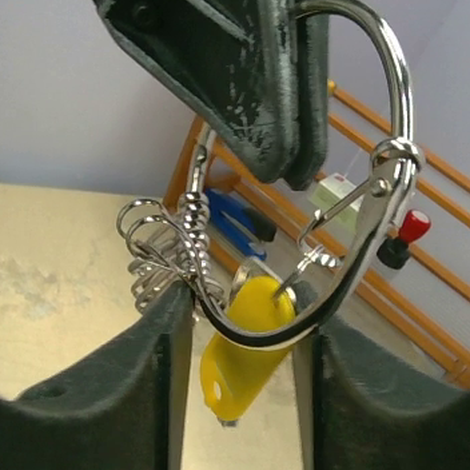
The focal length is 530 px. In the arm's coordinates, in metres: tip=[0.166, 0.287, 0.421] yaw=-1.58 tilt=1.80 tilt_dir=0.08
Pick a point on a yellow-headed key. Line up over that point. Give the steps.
Yellow-headed key: at (242, 355)
Going straight down, the gripper lands at: (242, 291)
Offset right in the picture ≈ 0.002 m
Offset up in the picture ≈ -0.018 m
Picture right, in the arm's axes = (cos(yaw), sin(yaw)) = (cos(-1.58), sin(-1.58)) = (-0.009, -1.000)
Picture up, in the arm's axes = (-sin(yaw), cos(yaw)) = (1.000, -0.009)
Move = offset right × picture right + offset up × picture up = 0.002 × (-0.009, -1.000) + (-0.018) × (1.000, -0.009) = (-0.018, -0.002) m
Target = tip + move = (0.166, 0.287) + (-0.018, -0.002) = (0.148, 0.285) m
Length of the move = √((-0.018)² + (-0.002)²) = 0.018 m
Lined up already (within 0.02 m)? 0.018 < 0.02, so yes
